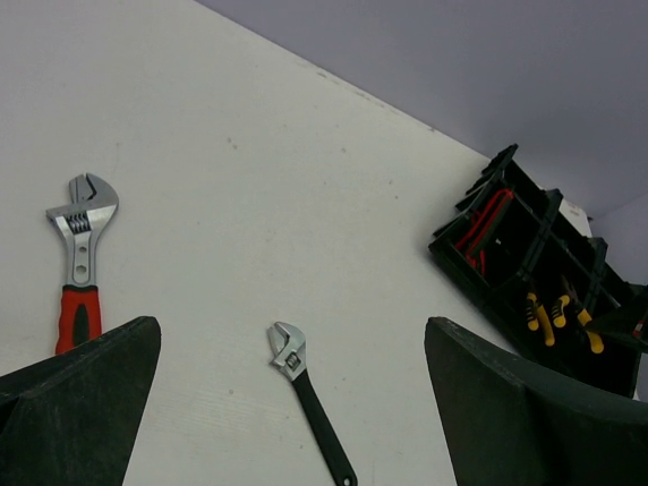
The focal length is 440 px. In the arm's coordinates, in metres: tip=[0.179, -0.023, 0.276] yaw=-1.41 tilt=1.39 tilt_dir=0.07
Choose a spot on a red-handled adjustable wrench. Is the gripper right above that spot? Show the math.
Red-handled adjustable wrench: at (81, 221)
Where the gripper would land: (152, 435)
Offset right in the image: about -0.098 m
Offset up in the image: about 0.187 m
Image right, in the arm's axes = (cos(yaw), sin(yaw)) = (cos(-1.41), sin(-1.41)) = (0.160, -0.987)
Image up, in the arm's axes = (-sin(yaw), cos(yaw)) = (0.987, 0.160)
Move = offset right * image right + offset up * image up = -0.098 * (0.160, -0.987) + 0.187 * (0.987, 0.160) = (0.169, 0.127) m
Target = tip + move = (0.179, -0.023) + (0.169, 0.127) = (0.348, 0.104) m
Length of the move = sqrt(0.169^2 + 0.127^2) = 0.211 m
Lined up (within 0.02 m)? 0.211 >= 0.02, so no
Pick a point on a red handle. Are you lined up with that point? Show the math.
Red handle: at (81, 320)
Where the gripper would land: (152, 435)
Offset right in the image: about -0.077 m
Offset up in the image: about 0.088 m
Image right, in the arm's axes = (cos(yaw), sin(yaw)) = (cos(-1.41), sin(-1.41)) = (0.160, -0.987)
Image up, in the arm's axes = (-sin(yaw), cos(yaw)) = (0.987, 0.160)
Move = offset right * image right + offset up * image up = -0.077 * (0.160, -0.987) + 0.088 * (0.987, 0.160) = (0.075, 0.090) m
Target = tip + move = (0.179, -0.023) + (0.075, 0.090) = (0.254, 0.067) m
Length of the move = sqrt(0.075^2 + 0.090^2) = 0.117 m
Lined up (within 0.02 m)? 0.117 >= 0.02, so no
